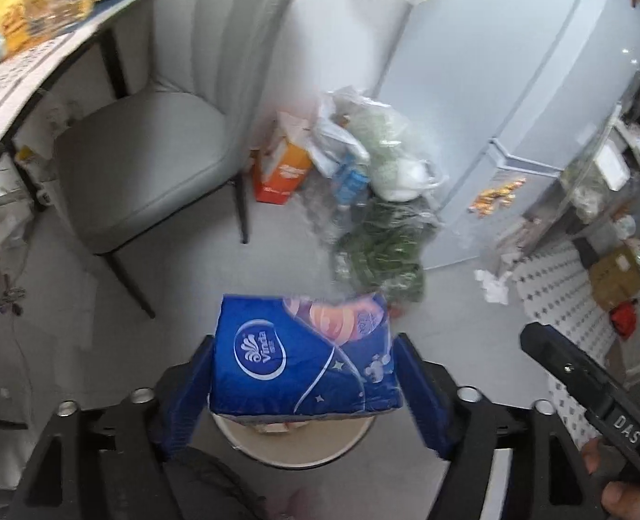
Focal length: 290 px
**Question:** Is the spot at [441, 395] located more distant from the camera compared to the spot at [341, 242]? Write 1 for yes and 0 for no.
**Answer:** 0

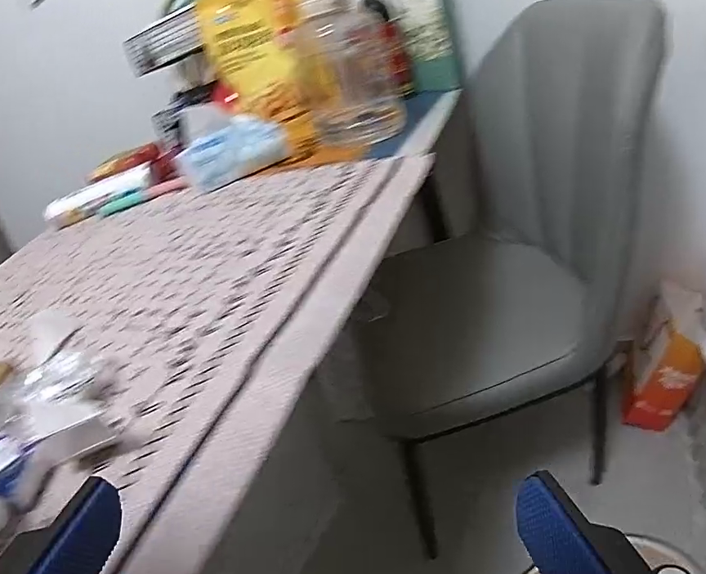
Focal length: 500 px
**Question:** Is the spot at [78, 299] located more distant from the camera compared to the spot at [352, 38]? Write 1 for yes and 0 for no.
**Answer:** 0

